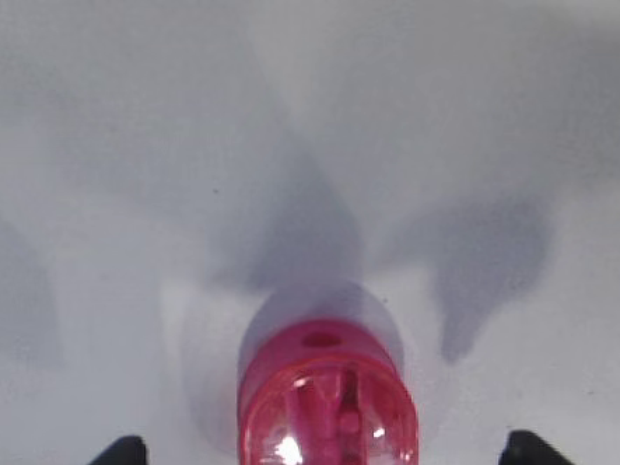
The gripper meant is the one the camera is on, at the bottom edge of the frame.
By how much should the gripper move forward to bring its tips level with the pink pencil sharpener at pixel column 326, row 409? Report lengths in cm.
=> 1.5cm
